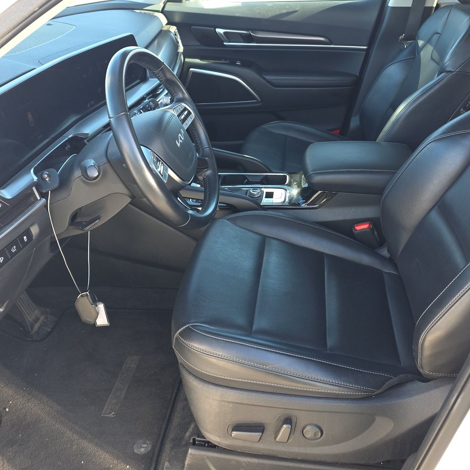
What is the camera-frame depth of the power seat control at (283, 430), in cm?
96.5
